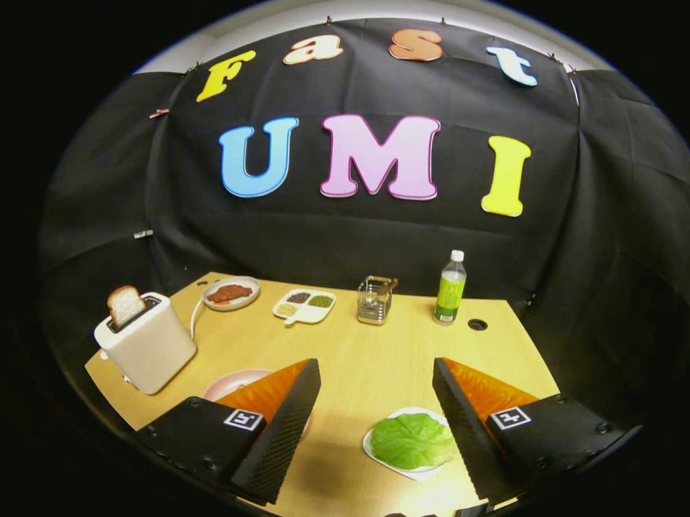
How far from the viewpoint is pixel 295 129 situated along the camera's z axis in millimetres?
652

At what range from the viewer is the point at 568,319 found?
58.9 centimetres

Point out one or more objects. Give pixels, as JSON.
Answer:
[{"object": "white tray", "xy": [418, 474]}]

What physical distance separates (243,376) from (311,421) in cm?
16.1

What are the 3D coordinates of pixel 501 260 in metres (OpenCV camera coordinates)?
(0.551, 0.002, 0.706)

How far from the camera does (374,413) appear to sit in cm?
31.0

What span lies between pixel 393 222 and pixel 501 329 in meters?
0.483

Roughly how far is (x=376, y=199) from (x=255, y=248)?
48.8 centimetres

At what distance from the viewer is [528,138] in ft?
1.696

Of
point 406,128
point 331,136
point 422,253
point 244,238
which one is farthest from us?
point 244,238

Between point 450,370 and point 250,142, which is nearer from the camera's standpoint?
point 450,370

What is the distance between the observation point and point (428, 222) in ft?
2.290

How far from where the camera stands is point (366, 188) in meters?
0.690

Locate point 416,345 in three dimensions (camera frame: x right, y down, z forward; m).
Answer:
(0.155, 0.225, 0.477)

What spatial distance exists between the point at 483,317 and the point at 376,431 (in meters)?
0.460

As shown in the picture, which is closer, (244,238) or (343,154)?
(343,154)

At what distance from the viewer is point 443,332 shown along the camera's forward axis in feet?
1.669

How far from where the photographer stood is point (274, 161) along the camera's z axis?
0.705 m
